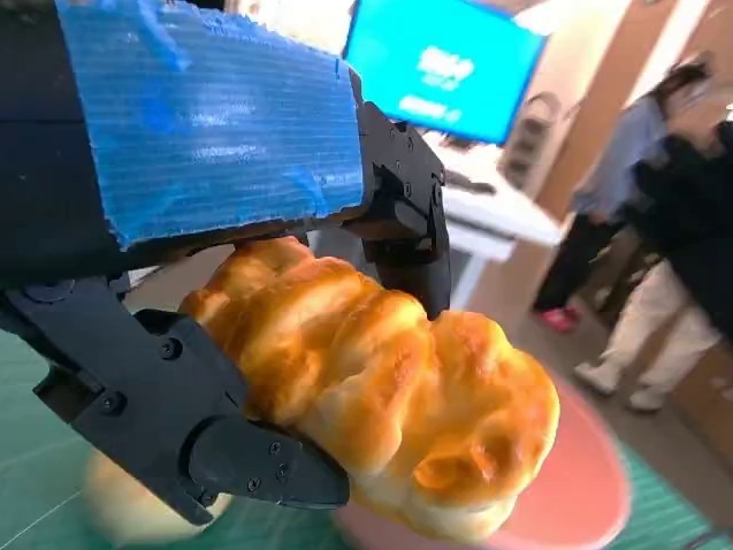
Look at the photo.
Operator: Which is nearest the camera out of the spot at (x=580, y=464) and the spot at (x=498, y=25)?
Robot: The spot at (x=580, y=464)
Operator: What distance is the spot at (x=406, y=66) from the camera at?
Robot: 104.5 cm
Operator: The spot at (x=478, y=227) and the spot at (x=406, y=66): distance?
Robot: 42.0 cm
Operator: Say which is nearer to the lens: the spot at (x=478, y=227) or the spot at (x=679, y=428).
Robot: The spot at (x=478, y=227)
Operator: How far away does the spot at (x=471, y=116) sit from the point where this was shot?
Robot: 117.4 cm
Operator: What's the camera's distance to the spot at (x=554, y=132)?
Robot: 324.5 cm
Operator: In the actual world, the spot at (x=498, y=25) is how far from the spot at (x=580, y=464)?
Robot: 107.8 cm
